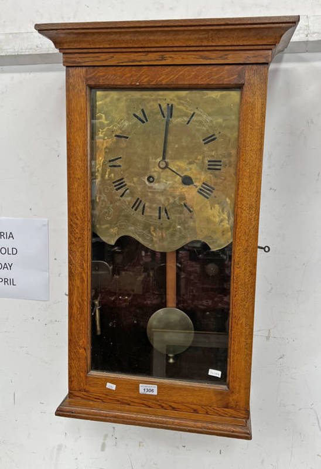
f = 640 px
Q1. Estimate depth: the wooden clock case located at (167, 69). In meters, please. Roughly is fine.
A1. About 1.2 m

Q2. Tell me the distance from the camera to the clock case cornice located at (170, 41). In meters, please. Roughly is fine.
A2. About 1.2 m

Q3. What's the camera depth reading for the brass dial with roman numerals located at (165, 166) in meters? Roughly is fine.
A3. About 1.3 m

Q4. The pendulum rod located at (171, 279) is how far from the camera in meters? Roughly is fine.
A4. About 1.4 m

